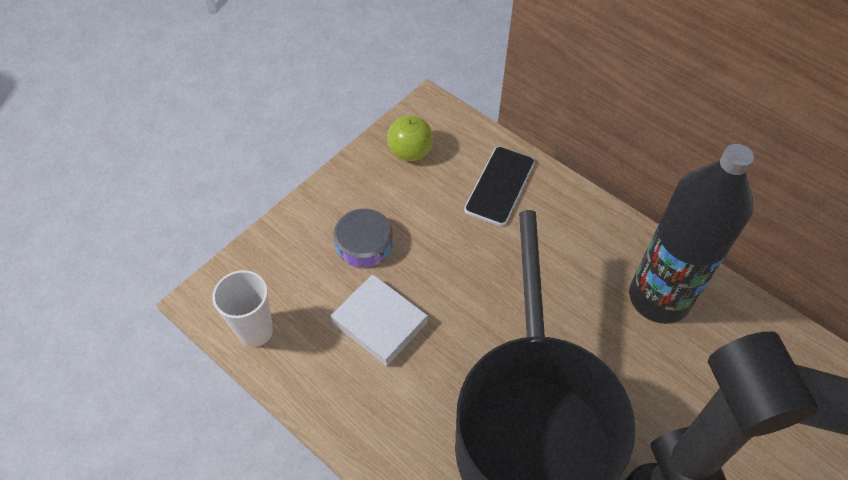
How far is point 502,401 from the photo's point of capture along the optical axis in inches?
38.00

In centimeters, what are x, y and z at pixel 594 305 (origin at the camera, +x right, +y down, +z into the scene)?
(23.8, 9.2, 104.6)

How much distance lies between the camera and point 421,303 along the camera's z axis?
104.7cm

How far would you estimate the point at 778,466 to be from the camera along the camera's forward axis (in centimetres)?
92.5

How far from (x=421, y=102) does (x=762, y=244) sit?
68.0cm

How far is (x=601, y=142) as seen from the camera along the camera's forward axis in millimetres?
1488

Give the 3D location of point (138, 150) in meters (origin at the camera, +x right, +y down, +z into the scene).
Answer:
(-0.774, -0.243, 2.029)

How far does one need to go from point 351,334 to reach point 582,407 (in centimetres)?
31.7

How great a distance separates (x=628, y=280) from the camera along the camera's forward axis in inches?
42.07

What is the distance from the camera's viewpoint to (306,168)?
2.00 meters

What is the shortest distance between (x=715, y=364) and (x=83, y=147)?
1.88 m

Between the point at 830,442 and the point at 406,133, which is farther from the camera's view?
the point at 406,133

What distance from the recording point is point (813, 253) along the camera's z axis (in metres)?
1.30

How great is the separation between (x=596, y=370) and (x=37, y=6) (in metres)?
2.21

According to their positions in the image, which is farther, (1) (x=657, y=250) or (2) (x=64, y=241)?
(2) (x=64, y=241)

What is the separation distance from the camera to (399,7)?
234.8cm

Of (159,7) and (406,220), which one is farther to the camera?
(159,7)

